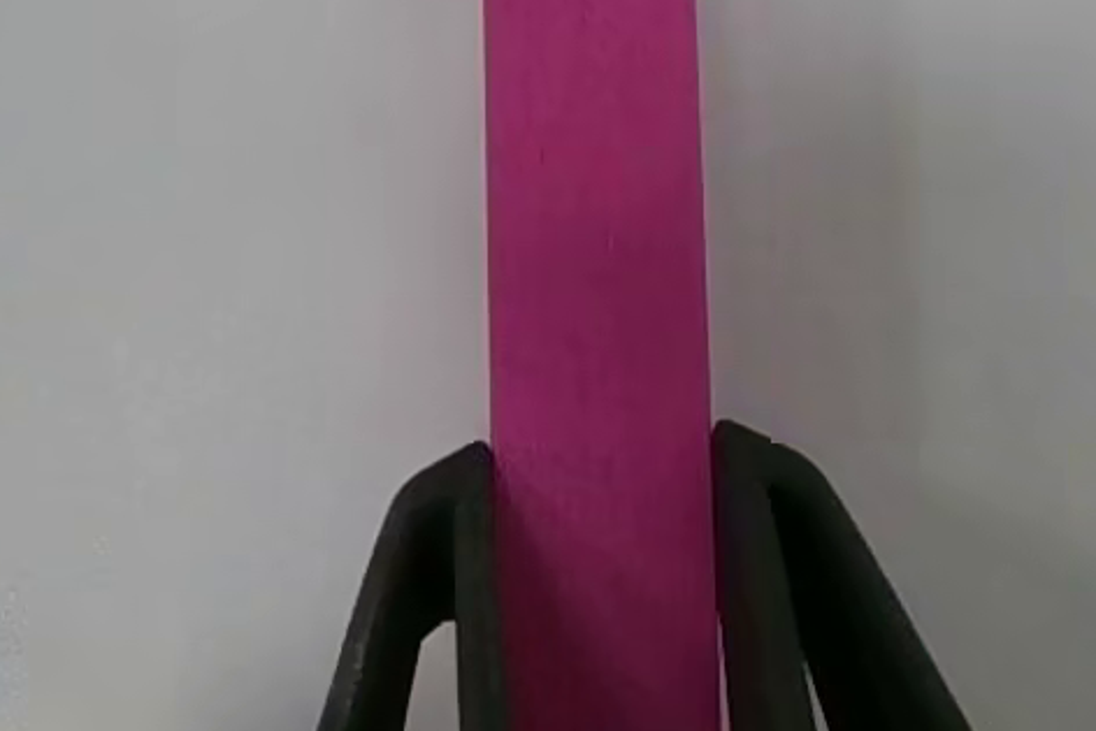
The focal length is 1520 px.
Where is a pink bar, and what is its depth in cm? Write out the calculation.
Pixel: (593, 29)
Opposite edges: (495, 448), (709, 441)
Size in pixels = √((709 − 495)² + (448 − 441)²) = 214 px
True size ≈ 1.8 cm
Distance from the camera = focal length × true size ÷ size in pixels = 1520 × 1.8 ÷ 214 = 12.8 cm
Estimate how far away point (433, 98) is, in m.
0.16
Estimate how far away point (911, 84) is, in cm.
15.6
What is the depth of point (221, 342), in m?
0.15
